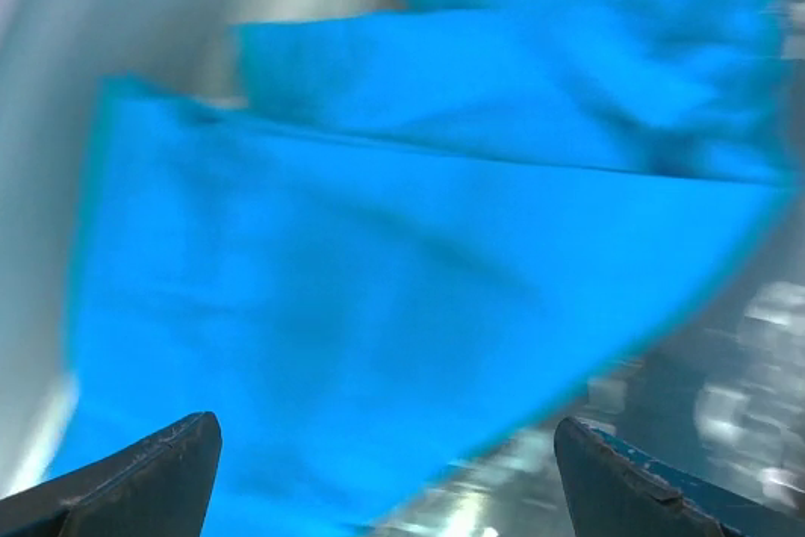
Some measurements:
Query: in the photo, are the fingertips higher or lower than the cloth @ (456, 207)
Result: lower
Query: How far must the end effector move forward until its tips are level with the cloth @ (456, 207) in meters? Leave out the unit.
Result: 0.084
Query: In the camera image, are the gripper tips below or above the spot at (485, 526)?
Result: above
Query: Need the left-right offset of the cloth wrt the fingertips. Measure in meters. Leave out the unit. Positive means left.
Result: -0.022
